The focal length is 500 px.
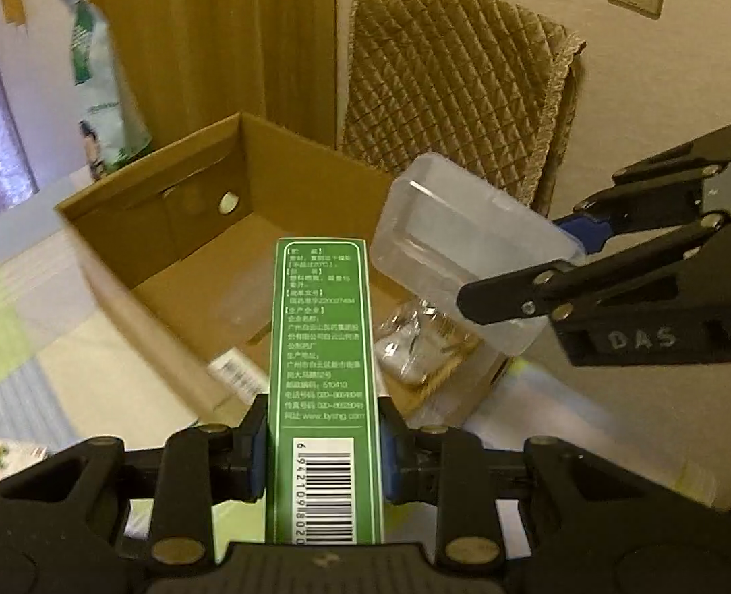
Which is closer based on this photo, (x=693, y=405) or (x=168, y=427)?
(x=168, y=427)

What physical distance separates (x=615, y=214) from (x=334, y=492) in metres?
0.156

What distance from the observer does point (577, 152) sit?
757 millimetres

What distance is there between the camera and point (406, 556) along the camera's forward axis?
61 millimetres

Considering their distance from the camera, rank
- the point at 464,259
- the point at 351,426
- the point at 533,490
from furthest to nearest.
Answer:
the point at 464,259, the point at 351,426, the point at 533,490

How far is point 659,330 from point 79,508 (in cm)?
13.5

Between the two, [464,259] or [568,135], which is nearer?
[464,259]

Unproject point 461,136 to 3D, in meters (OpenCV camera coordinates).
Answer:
(0.161, -0.263, 0.793)

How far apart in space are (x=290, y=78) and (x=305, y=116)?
10.0cm

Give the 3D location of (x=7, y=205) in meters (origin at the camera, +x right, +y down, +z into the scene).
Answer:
(-1.087, -0.276, 1.237)

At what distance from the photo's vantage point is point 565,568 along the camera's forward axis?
5.6 cm

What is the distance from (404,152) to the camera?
885mm

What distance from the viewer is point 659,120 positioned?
628 millimetres

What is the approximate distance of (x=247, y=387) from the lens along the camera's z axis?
31.5cm

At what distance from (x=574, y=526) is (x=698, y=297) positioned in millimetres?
75

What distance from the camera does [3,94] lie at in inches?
41.09

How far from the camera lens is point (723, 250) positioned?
0.113m

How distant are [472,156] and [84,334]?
0.636 m

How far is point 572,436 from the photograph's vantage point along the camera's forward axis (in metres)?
0.376

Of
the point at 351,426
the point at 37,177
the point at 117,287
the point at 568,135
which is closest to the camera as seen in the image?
the point at 351,426

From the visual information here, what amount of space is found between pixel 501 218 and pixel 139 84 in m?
0.665

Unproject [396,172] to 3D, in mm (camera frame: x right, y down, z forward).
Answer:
(60, -232, 918)

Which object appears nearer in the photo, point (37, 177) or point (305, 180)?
point (305, 180)
